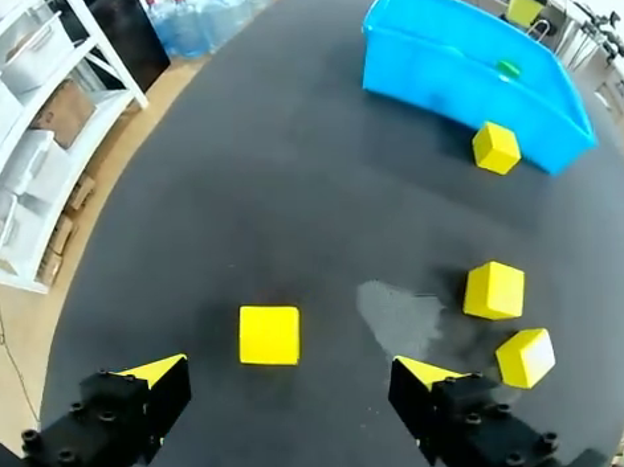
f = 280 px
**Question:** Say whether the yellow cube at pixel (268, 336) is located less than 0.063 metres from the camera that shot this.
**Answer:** No.

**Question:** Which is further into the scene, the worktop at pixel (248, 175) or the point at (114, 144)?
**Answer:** The point at (114, 144).

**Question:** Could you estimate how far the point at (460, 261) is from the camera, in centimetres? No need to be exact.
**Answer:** ~18 centimetres.

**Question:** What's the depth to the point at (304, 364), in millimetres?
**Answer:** ~159 millimetres.

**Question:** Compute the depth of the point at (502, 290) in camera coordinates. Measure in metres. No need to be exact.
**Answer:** ~0.14 metres.

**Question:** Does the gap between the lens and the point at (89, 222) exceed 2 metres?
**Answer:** No.

